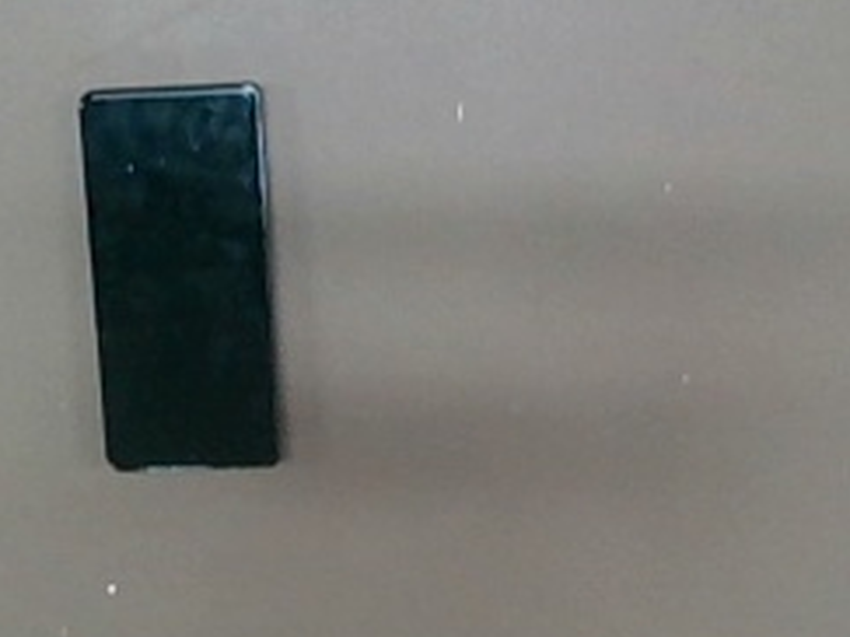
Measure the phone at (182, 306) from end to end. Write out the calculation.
Physical size ≈ 15.6 cm
Edge pixels: (170, 89), (192, 467)
Size in the image = √((192 - 170)² + (467 - 89)²) = 379 px
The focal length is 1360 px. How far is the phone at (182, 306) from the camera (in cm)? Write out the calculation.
Distance from the camera = focal length × physical size / size in the image = 1360 × 15.6 / 379 = 56.0 cm
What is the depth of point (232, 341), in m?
0.555
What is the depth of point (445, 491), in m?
0.577
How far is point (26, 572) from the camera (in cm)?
58.2
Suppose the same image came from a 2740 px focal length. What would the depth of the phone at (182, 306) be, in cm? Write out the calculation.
Distance from the camera = focal length × physical size / size in the image = 2740 × 15.6 / 379 = 112.8 cm
